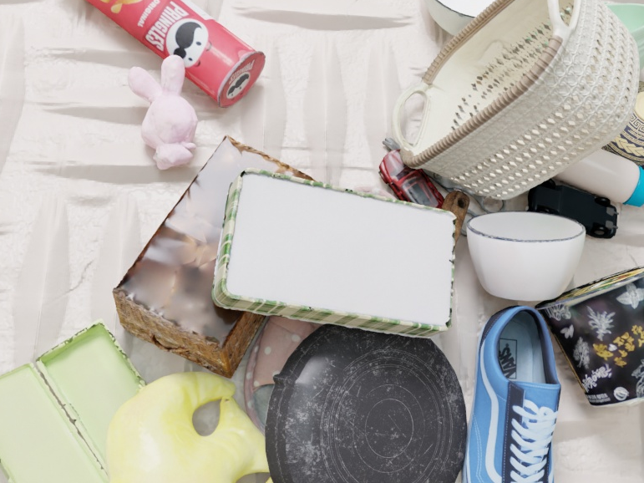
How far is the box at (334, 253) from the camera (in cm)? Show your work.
Endpoints: (220, 236), (452, 274)
Actual span ~ 20.2 cm
Span in pixels = sqrt((452 - 220)**2 + (274 - 236)**2) = 235 px
Focal length ~ 770 px
Distance = focal length * actual span / span in pixels = 770 * 20.2 / 235 = 66.2 cm
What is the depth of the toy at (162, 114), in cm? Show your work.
Endpoints: (163, 59), (188, 162)
Actual span ~ 10.7 cm
Span in pixels = sqrt((188 - 163)**2 + (162 - 59)**2) = 106 px
Distance = focal length * actual span / span in pixels = 770 * 10.7 / 106 = 77.7 cm
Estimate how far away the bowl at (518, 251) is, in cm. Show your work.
Endpoints: (466, 237), (586, 237)
Actual span ~ 11.8 cm
Span in pixels = 586 - 466 = 120 px
Distance = focal length * actual span / span in pixels = 770 * 11.8 / 120 = 75.7 cm
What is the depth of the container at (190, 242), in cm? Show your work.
Endpoints: (265, 153), (165, 350)
Actual span ~ 20.5 cm
Span in pixels = sqrt((265 - 165)**2 + (350 - 153)**2) = 221 px
Distance = focal length * actual span / span in pixels = 770 * 20.5 / 221 = 71.4 cm
